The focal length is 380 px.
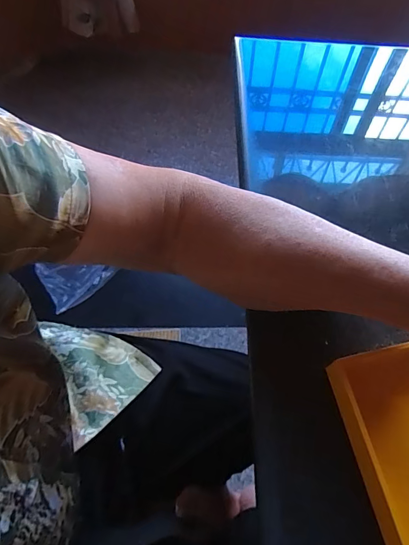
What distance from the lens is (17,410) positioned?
276 millimetres

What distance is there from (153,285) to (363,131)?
1.96 meters

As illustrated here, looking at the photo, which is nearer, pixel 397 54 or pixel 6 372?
pixel 6 372

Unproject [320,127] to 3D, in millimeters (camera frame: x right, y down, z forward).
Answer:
(805, -1030, 2381)

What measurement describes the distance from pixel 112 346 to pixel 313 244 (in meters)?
0.33

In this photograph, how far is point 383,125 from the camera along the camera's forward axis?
7.406 ft

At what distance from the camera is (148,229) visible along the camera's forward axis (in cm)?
25.3

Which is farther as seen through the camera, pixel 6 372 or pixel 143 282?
pixel 143 282

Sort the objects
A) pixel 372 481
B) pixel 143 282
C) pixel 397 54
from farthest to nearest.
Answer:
1. pixel 397 54
2. pixel 143 282
3. pixel 372 481

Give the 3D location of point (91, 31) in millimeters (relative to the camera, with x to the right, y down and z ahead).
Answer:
(-449, -998, 1427)

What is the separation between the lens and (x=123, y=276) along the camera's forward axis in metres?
1.14

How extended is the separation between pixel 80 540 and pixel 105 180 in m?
0.33

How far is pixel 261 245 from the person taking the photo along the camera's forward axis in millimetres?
245

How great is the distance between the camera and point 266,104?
6.957ft

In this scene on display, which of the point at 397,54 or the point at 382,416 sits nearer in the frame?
the point at 382,416

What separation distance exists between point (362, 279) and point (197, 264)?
0.11 meters

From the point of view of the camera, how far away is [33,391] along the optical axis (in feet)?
0.93

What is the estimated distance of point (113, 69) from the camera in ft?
5.03

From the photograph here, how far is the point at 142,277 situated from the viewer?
3.733 ft

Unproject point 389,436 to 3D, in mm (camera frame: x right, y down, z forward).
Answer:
(125, 103, 259)

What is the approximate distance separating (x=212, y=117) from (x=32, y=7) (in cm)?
93.6

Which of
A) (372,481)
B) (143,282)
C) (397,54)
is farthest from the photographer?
(397,54)

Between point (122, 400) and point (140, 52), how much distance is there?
1.51m
